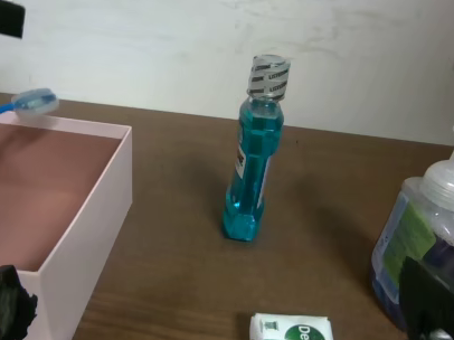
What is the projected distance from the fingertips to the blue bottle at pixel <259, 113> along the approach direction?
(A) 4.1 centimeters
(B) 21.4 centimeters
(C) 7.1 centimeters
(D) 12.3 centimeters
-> B
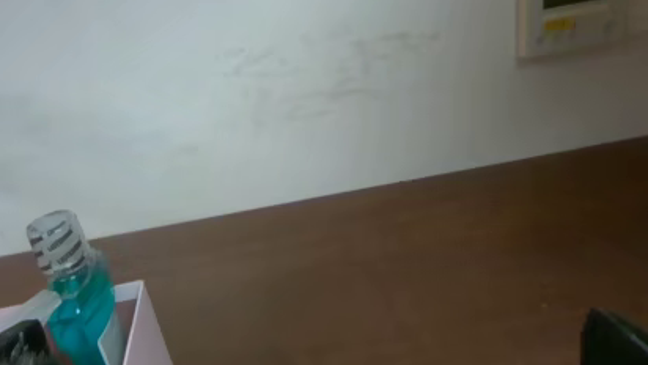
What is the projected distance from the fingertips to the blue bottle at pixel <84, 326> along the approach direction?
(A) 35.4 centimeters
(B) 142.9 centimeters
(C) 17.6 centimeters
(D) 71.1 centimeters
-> C
